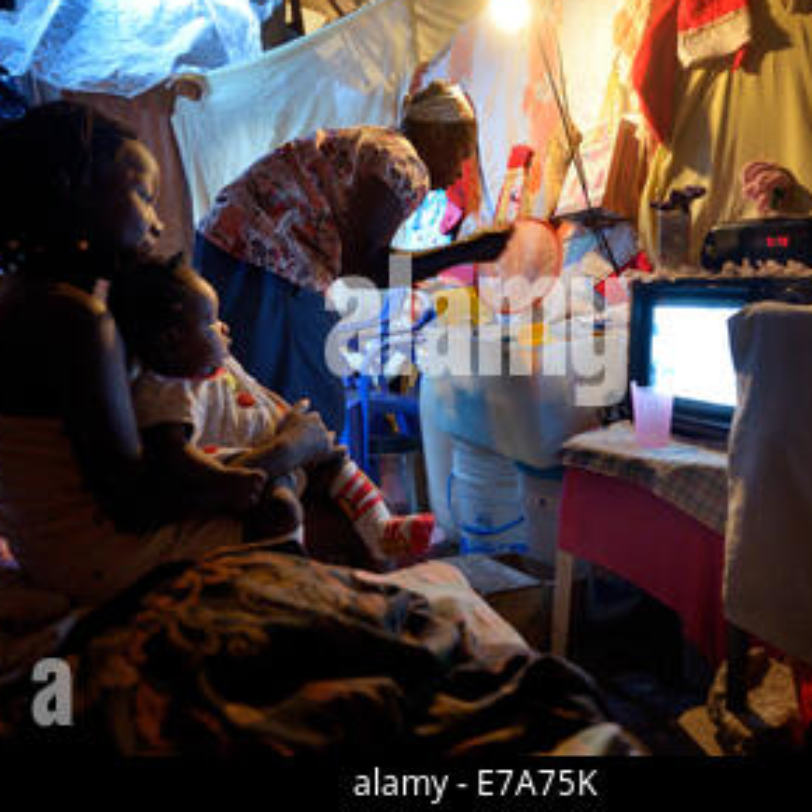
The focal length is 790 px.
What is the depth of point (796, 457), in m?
1.292
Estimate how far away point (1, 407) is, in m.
1.098
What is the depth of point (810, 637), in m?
1.266
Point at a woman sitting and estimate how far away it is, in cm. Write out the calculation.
Position in the image: (71, 362)
Edge pixels: (43, 110), (105, 597)
Span in the image = sqrt((105 - 43)**2 + (597 - 110)**2) = 491 px
Real span ~ 70.1 cm
Depth = focal length * real span / span in the image = 790 * 70.1 / 491 = 112.8 cm
